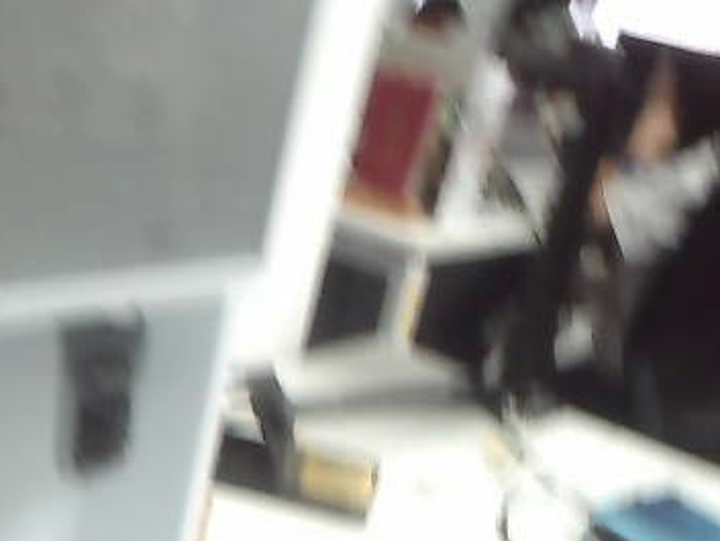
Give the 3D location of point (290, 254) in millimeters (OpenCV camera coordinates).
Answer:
(-67, -16, 898)

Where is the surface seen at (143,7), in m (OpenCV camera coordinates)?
(-0.074, -0.090, 0.319)

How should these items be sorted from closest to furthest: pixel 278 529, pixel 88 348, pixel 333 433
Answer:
pixel 88 348 → pixel 278 529 → pixel 333 433

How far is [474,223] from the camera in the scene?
82.23 inches

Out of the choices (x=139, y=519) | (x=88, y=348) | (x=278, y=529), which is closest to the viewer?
(x=88, y=348)

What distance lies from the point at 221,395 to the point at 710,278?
2.119 m

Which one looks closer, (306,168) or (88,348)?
(88,348)

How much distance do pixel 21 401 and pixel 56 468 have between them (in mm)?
52

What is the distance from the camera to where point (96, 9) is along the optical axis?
0.998 feet

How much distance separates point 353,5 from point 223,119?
510mm

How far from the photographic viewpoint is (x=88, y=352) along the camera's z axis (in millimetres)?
376

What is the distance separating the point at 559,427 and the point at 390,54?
1244mm

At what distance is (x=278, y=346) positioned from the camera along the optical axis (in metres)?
0.934

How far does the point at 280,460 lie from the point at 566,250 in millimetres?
414

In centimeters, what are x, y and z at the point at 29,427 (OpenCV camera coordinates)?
(-14.5, 6.9, 39.4)

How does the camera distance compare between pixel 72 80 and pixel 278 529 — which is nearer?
pixel 72 80

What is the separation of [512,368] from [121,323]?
2.055ft

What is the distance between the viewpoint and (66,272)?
327mm

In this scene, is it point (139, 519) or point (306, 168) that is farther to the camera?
point (306, 168)

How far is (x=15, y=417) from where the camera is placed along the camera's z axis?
0.384 metres

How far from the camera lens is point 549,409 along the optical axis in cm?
89.9

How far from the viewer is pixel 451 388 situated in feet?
2.921

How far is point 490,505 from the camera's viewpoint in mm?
703
